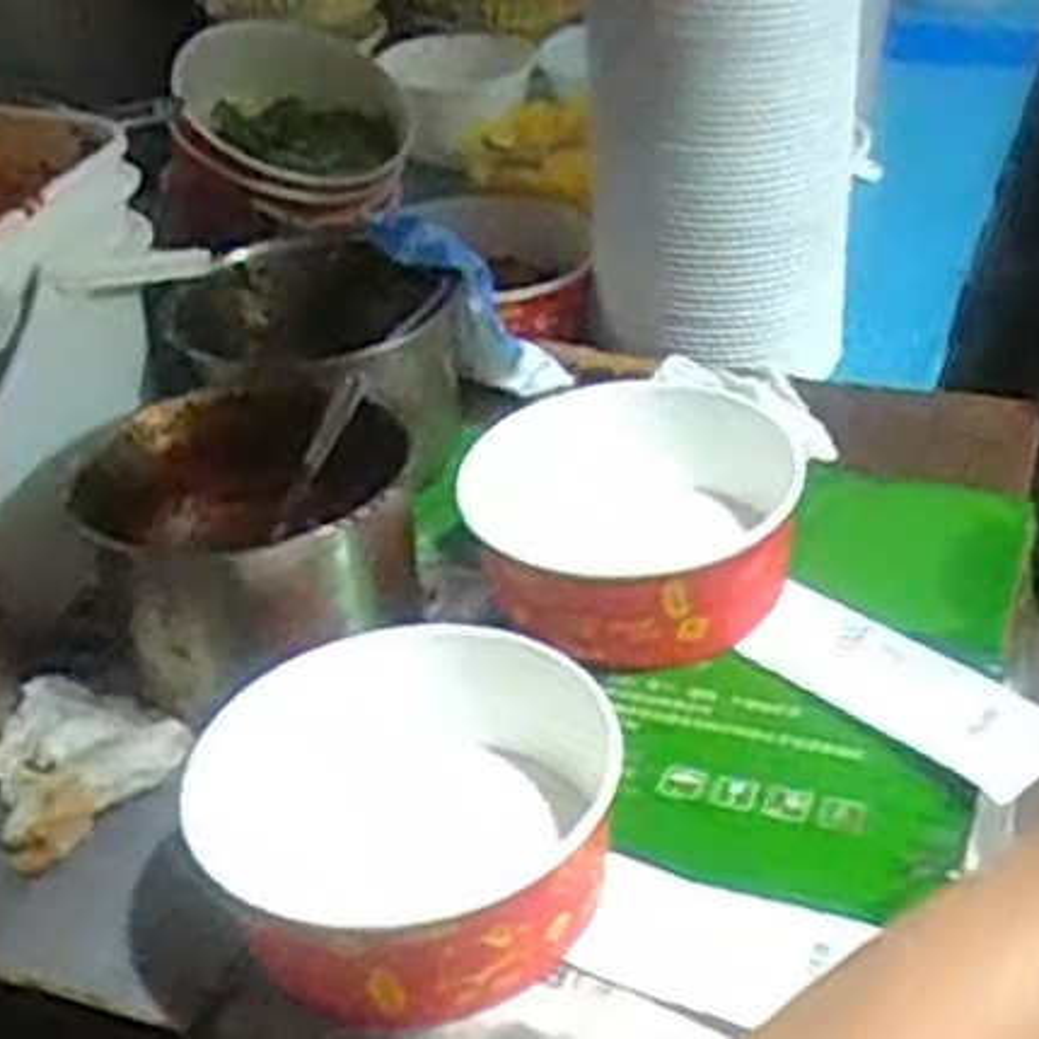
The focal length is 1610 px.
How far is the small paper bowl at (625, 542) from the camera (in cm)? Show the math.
Edges: (454, 491), (805, 489)
Actual size ≈ 16.0 cm
Size in the image = sqrt((805 - 454)^2 + (491 - 489)^2) = 351 px
Depth = focal length * actual size / size in the image = 1610 * 16.0 / 351 = 73.4 cm
